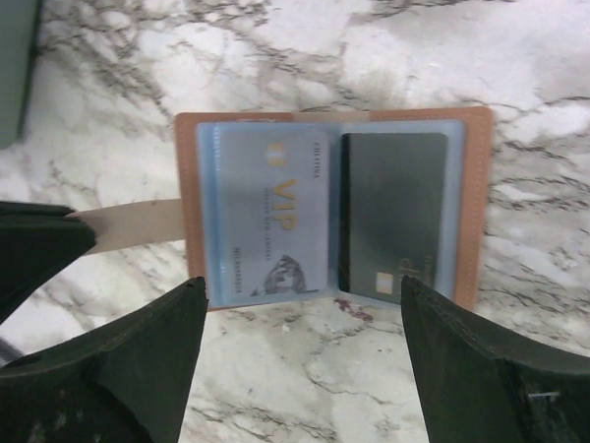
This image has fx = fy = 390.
(1) how far forward along the tool axis is the card holder at (385, 233) relative to the finger tips
Measure in cm. Roughly is fine. Format: JSON
Solution: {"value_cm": 4}
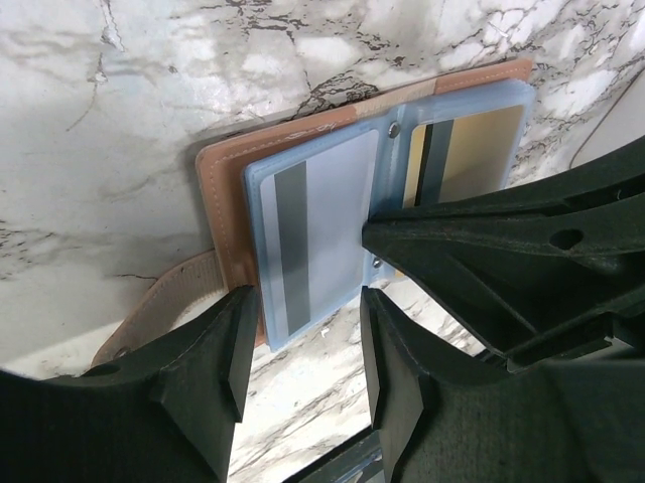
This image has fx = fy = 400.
(2) how far forward along the tool axis is the card holder at (312, 193) relative to the finger tips
Measure in cm. Roughly is fine. Format: JSON
Solution: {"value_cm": 2}
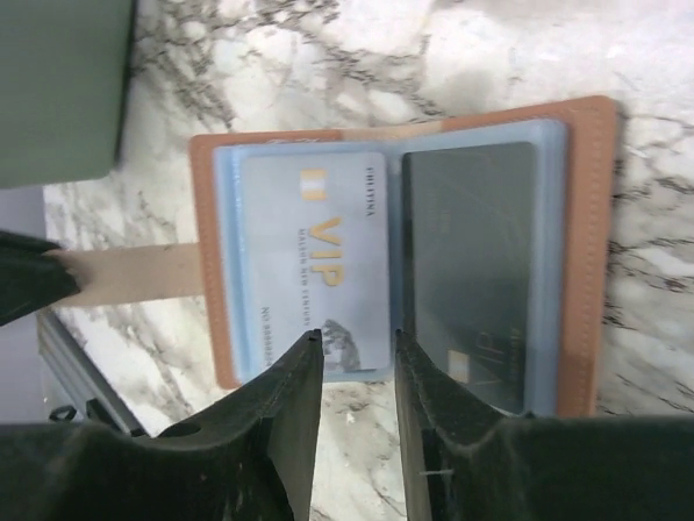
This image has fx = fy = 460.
(3) how far forward along the tool axis is the card at (314, 212) relative to the finger tips
Measure in cm. Roughly is fine. Format: JSON
Solution: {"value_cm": 5}
